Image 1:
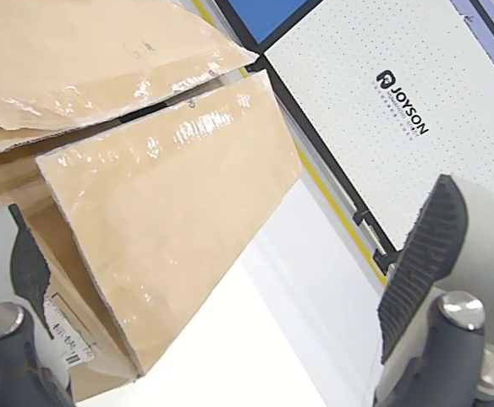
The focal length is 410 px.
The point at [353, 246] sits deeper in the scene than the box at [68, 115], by 1.929 m.
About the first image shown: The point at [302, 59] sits 2.353 m from the camera.
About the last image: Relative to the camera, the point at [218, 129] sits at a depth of 0.319 m.
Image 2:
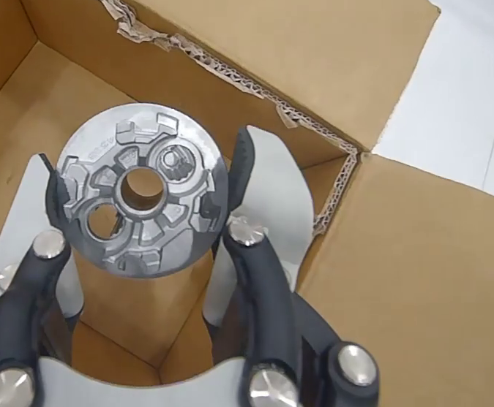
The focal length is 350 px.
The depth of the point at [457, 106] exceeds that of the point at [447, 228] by 1.030 m.
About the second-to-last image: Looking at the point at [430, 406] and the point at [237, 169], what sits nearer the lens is the point at [430, 406].
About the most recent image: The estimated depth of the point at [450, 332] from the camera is 0.224 m.
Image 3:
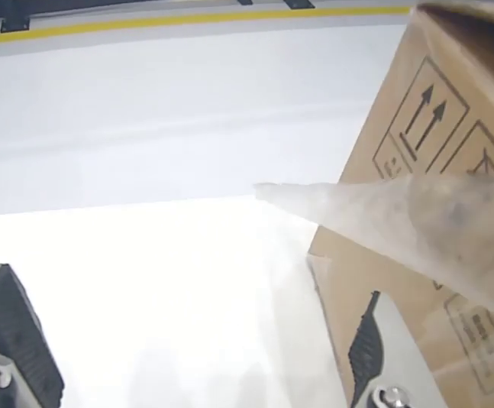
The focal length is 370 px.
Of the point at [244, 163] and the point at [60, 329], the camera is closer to the point at [60, 329].
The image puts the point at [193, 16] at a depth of 1.948 m.
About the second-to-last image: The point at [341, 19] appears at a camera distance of 0.233 m.
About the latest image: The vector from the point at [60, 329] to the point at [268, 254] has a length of 0.152 m.
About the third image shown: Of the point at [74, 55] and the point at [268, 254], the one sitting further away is the point at [74, 55].
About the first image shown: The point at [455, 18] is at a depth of 1.934 m.
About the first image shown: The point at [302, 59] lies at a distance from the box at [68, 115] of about 2.311 m.
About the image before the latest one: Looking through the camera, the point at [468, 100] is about 1.283 m away.
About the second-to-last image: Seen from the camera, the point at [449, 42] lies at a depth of 1.280 m.
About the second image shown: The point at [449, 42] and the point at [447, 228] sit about 1.306 m from each other.
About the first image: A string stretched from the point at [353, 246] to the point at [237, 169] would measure 1.908 m.
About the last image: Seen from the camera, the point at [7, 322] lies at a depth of 0.084 m.
